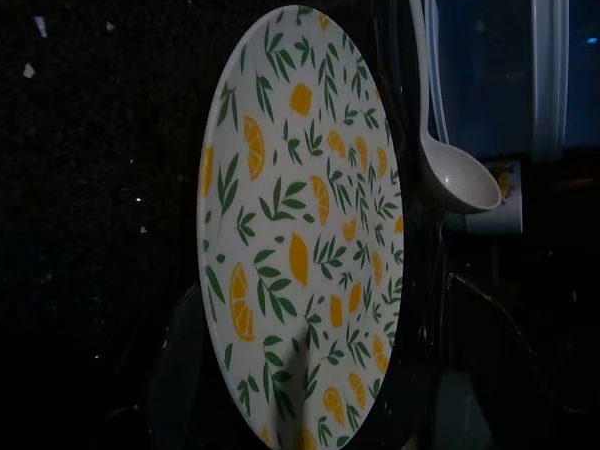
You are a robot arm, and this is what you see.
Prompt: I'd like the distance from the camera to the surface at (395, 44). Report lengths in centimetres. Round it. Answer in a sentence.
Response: The estimated depth of the surface at (395, 44) from the camera is 30 centimetres.

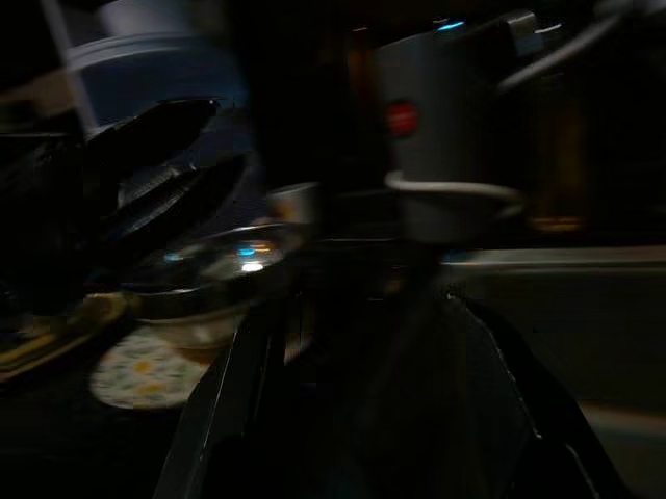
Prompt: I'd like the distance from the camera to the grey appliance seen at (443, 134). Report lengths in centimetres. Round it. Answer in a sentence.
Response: The estimated depth of the grey appliance seen at (443, 134) from the camera is 48 centimetres.

